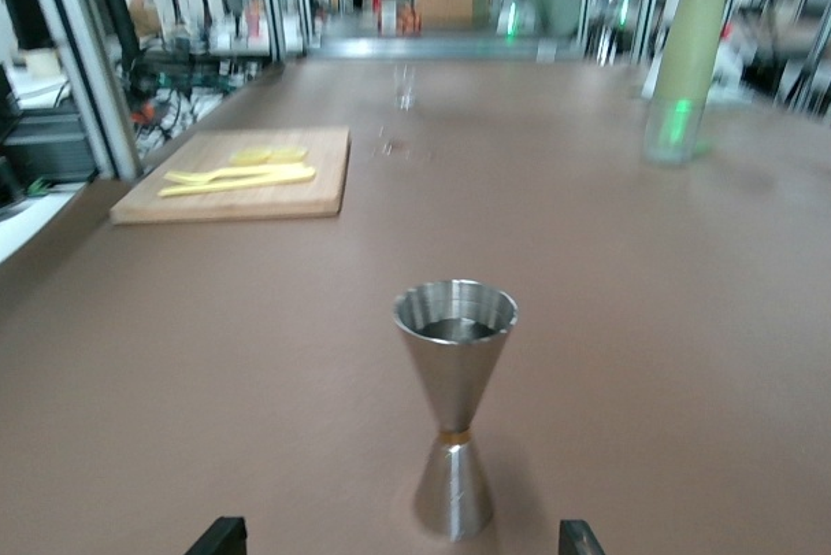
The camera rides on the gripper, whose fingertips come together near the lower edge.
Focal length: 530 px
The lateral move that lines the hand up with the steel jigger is 1.7 cm right.
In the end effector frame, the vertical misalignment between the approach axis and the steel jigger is 2.5 cm up.
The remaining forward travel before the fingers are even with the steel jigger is 5.8 cm.
